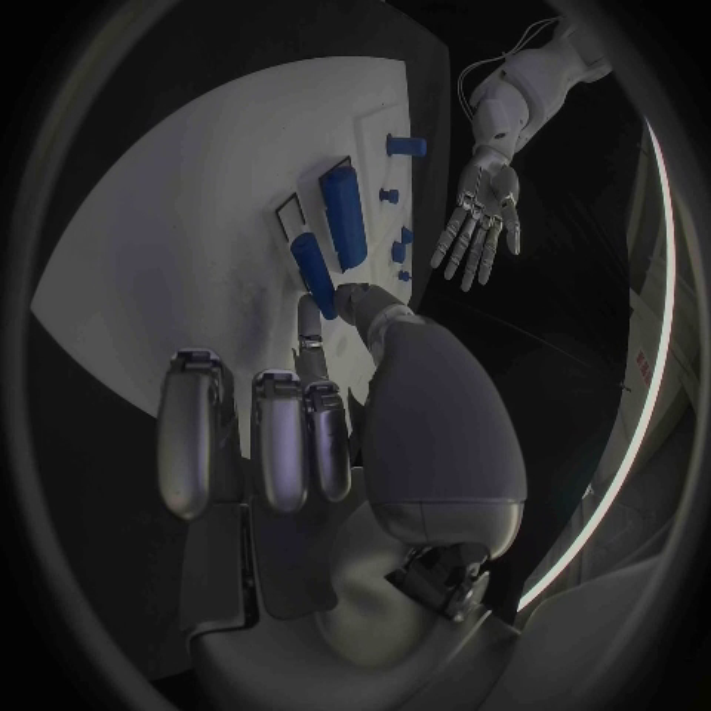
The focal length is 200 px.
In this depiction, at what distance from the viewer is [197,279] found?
0.088 meters

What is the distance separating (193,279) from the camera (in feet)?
0.280

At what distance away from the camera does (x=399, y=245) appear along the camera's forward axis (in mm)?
257

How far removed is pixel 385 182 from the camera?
201mm

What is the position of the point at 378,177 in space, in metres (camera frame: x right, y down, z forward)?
(0.031, -0.158, 0.186)

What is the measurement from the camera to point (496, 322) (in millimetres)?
609

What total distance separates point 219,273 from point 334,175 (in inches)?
3.53

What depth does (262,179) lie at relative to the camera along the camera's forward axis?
0.321ft

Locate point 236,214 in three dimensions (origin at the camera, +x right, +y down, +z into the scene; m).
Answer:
(-0.067, -0.066, 0.094)

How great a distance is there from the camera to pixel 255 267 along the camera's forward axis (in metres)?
0.118

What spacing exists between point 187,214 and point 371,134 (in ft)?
0.587

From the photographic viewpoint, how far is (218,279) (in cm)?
9.9

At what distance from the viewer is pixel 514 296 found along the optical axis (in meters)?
0.567

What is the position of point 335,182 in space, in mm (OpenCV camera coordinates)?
(-10, -89, 111)

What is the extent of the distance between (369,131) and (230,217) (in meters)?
0.155
